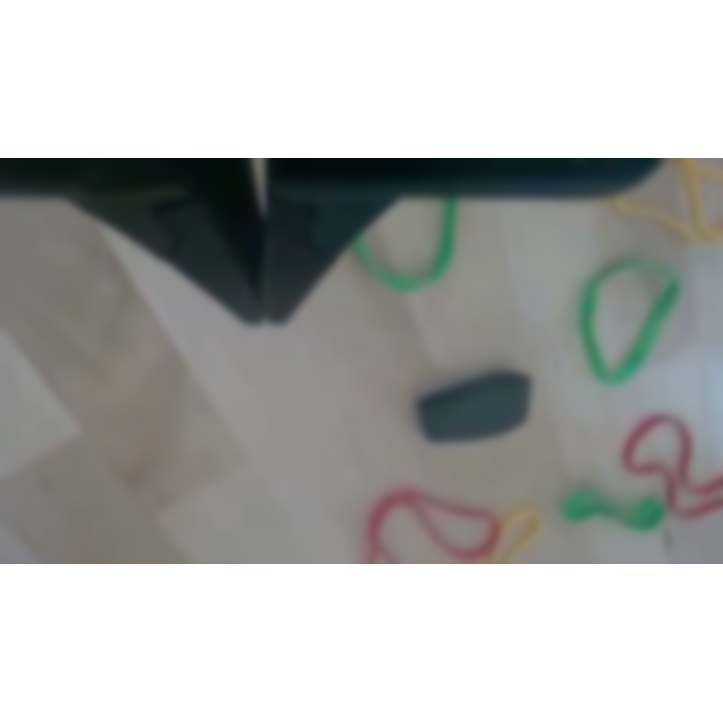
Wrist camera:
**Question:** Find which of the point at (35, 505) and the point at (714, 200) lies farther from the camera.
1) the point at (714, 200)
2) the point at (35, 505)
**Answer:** 1)

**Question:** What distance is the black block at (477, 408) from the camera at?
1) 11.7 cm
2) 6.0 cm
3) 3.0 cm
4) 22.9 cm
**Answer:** 4)

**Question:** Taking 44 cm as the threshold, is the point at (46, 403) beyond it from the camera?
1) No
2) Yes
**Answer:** 1)

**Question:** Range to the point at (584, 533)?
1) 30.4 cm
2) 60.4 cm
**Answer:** 1)

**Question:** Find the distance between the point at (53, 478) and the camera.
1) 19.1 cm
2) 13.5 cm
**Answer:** 1)

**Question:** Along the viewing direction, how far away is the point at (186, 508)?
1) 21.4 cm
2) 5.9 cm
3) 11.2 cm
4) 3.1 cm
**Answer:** 1)

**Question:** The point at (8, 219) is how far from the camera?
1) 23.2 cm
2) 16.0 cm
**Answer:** 2)

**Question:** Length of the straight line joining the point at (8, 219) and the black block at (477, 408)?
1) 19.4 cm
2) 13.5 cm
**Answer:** 1)

